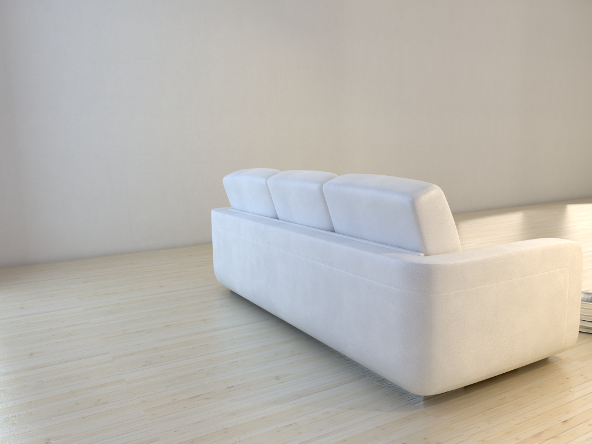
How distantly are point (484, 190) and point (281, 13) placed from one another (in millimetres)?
3908

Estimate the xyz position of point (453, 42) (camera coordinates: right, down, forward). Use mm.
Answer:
(2096, -2387, 6885)

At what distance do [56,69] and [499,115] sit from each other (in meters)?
5.85

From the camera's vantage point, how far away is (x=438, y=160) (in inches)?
275

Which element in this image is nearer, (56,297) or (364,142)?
(56,297)

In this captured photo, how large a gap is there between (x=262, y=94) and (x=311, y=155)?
90 cm

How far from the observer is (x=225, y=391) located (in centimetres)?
213

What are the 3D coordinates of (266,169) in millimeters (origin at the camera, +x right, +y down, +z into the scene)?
(-177, -320, 3131)

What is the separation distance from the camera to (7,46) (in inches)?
171

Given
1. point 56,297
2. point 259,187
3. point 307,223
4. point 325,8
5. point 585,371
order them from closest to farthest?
point 585,371 → point 307,223 → point 259,187 → point 56,297 → point 325,8

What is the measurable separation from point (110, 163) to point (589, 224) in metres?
5.36

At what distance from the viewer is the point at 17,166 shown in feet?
14.7

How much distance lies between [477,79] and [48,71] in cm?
543

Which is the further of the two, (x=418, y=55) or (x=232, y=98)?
(x=418, y=55)

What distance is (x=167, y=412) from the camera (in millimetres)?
1971

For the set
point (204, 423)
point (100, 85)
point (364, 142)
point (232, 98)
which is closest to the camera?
point (204, 423)

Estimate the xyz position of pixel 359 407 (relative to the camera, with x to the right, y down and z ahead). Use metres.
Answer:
(0.24, 0.71, 1.97)

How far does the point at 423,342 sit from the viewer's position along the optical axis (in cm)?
187

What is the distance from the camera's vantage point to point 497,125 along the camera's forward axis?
7.50 m

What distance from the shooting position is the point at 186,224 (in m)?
5.31

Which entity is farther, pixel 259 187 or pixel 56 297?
pixel 56 297

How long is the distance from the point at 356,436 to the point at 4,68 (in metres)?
4.22

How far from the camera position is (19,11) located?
4363mm
